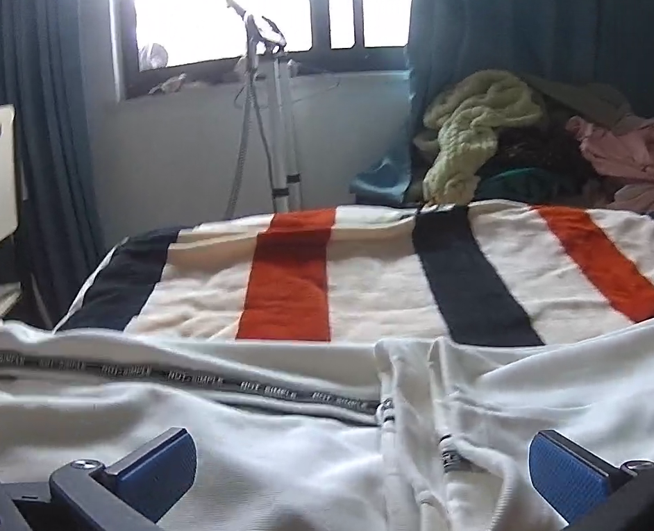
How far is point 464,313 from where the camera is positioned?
0.549m

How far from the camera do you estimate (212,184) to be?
1893 mm

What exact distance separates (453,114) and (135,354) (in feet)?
4.757

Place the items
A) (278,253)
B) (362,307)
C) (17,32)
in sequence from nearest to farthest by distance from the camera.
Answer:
(362,307), (278,253), (17,32)

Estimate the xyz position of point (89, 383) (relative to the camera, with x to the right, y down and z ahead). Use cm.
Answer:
(-19.4, 9.1, 38.1)

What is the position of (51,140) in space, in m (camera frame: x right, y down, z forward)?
(-1.024, -0.477, 1.691)

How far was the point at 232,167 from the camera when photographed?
1.877m

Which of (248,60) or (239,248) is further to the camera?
(248,60)

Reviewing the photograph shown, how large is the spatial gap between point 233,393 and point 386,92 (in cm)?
163.9

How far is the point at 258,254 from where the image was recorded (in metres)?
0.683

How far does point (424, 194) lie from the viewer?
1590 millimetres

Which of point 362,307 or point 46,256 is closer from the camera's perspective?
point 362,307

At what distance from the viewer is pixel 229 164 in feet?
6.159

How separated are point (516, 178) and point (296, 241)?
936mm

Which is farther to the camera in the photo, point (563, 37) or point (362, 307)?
point (563, 37)

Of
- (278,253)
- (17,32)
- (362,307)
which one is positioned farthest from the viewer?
(17,32)

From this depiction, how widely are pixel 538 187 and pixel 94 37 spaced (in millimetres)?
1661

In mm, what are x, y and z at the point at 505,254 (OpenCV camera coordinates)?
(244, -18, 684)

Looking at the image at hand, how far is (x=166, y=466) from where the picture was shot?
0.122 m

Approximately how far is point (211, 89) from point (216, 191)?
38.4 centimetres

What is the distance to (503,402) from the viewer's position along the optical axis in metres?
0.365

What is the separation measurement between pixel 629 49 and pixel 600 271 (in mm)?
1686

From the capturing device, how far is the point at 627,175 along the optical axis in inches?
53.46
